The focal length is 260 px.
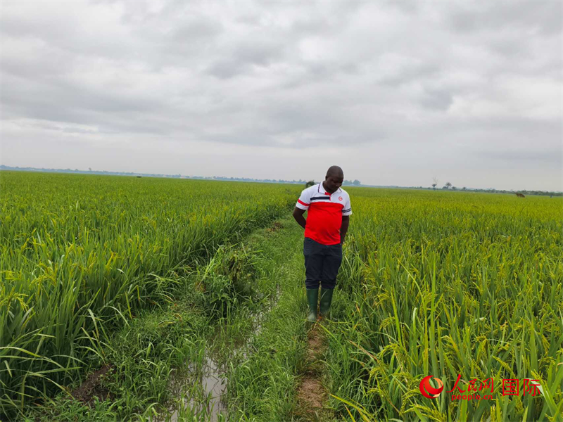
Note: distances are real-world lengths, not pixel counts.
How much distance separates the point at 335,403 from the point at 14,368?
8.63 feet

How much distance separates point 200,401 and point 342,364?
139 cm

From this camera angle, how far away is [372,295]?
3225 millimetres

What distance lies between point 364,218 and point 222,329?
5.50 meters

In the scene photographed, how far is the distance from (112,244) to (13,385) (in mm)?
2007

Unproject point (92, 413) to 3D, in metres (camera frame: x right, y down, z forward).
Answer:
(-1.51, 1.62, 2.04)

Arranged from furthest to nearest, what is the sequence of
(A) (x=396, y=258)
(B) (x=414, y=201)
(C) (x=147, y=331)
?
(B) (x=414, y=201)
(A) (x=396, y=258)
(C) (x=147, y=331)

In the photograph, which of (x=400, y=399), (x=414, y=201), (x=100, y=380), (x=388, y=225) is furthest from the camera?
(x=414, y=201)

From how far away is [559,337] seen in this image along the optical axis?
6.25 feet

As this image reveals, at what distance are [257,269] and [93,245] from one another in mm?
2805

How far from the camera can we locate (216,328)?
3.47 m

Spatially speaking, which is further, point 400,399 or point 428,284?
point 428,284

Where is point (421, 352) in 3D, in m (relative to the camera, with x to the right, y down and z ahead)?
(0.99, 0.99, 1.80)

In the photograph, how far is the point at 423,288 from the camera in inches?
102

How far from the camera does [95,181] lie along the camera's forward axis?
77.9ft

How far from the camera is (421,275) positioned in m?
3.36

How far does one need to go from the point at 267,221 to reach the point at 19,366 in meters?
8.65

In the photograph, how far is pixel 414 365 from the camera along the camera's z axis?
1.84 metres

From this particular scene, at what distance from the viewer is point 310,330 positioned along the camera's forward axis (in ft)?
11.0

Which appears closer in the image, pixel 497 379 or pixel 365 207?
pixel 497 379

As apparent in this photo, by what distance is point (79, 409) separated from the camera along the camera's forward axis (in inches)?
77.9

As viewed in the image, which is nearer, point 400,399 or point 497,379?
point 497,379

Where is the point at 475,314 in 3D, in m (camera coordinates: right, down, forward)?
(1.71, 0.91, 2.26)
